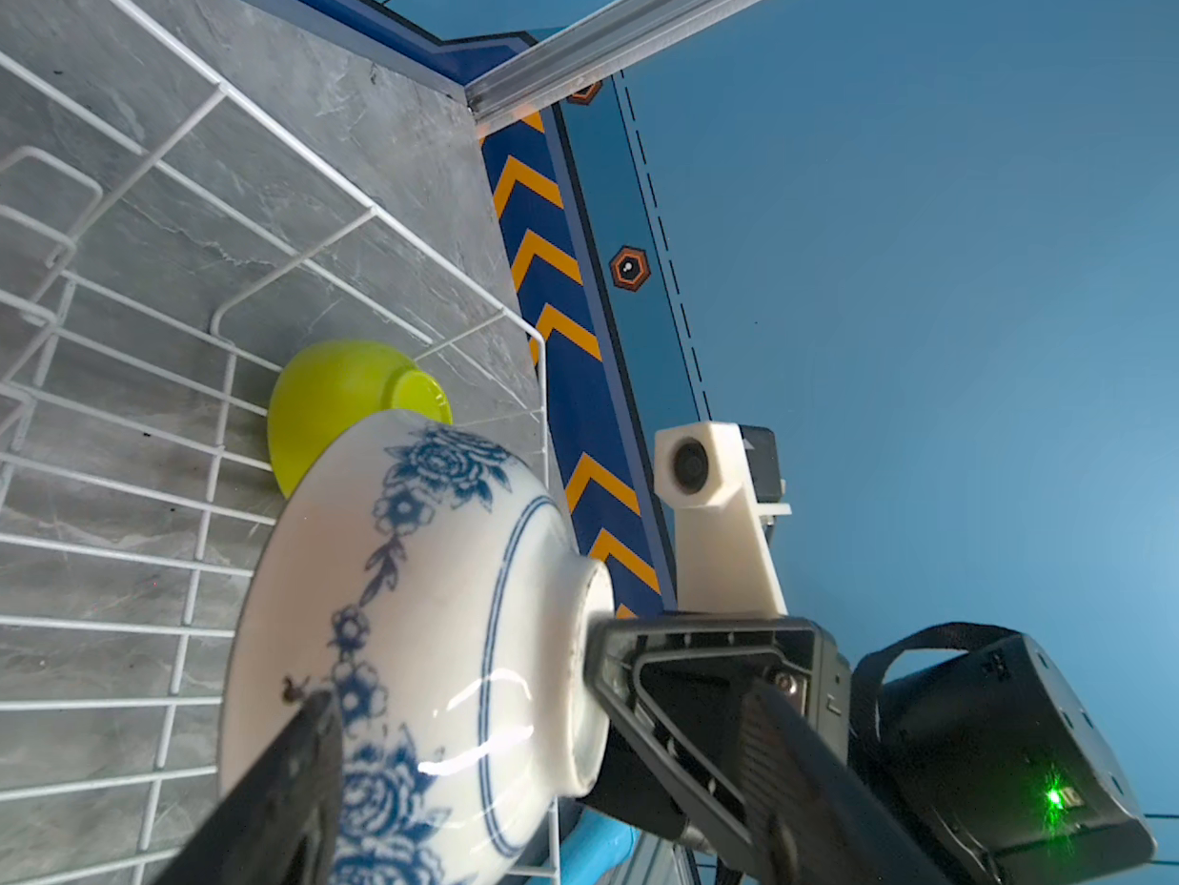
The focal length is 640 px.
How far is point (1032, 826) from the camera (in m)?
0.212
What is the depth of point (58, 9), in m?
0.316
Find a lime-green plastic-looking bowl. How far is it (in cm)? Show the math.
Pixel: (345, 380)
Opposite edges: (268, 435), (417, 367)
Size in the image = √((417 − 268)² + (435 − 367)²) = 164 px
Physical size ≈ 8.4 cm
Distance from the camera = focal length × physical size ÷ size in the image = 640 × 8.4 ÷ 164 = 32.8 cm
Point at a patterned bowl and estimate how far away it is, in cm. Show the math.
Pixel: (428, 595)
Opposite edges: (286, 509), (529, 840)
Size in the image = √((529 − 286)² + (840 − 509)²) = 411 px
Physical size ≈ 8.5 cm
Distance from the camera = focal length × physical size ÷ size in the image = 640 × 8.5 ÷ 411 = 13.2 cm
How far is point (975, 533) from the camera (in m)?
0.570
